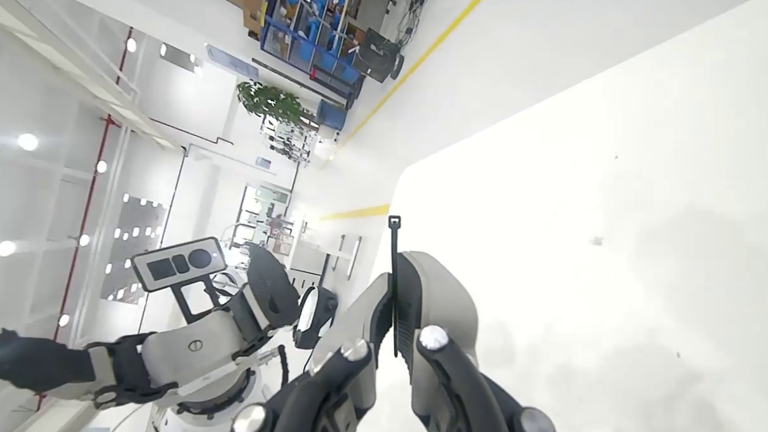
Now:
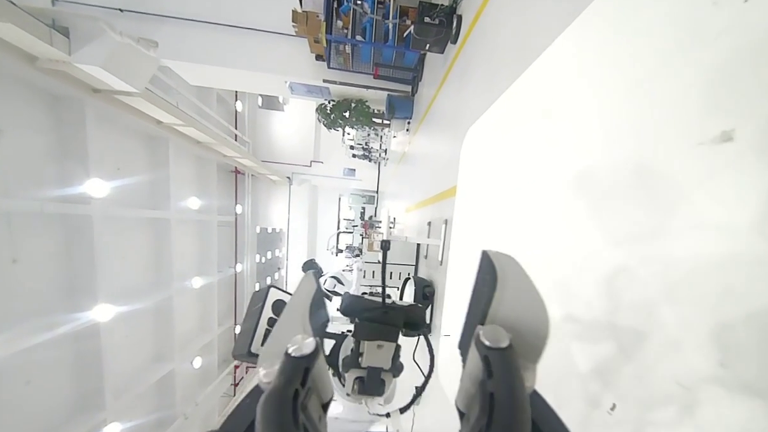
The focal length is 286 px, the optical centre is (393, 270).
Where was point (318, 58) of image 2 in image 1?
[251, 34]
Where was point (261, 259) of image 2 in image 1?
[122, 235]
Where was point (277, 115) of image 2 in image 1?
[184, 74]
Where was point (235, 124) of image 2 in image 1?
[121, 64]
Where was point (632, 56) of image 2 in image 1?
[548, 163]
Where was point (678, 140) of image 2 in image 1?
[571, 234]
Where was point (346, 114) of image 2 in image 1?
[272, 102]
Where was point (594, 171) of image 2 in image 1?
[513, 238]
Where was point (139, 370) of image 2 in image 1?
out of view
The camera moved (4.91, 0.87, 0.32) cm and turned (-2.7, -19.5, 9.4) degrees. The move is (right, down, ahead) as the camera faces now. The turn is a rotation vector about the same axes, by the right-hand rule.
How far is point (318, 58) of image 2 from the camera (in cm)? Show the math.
Match in image 1: (251, 34)
Lens distortion: small
With the camera's turn undone = (251, 34) rotated by (2.7, 19.5, -9.4) degrees = (322, 58)
Shift in x = 322 - 318 = 4 px, too small to triangulate
Estimated depth ≈ 428.2 cm
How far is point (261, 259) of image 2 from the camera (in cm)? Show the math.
Match in image 1: (122, 235)
Lens distortion: small
With the camera's turn undone = (122, 235) rotated by (2.7, 19.5, -9.4) degrees = (263, 259)
Shift in x = 263 - 261 = 2 px, too small to triangulate
Estimated depth ≈ 743.8 cm
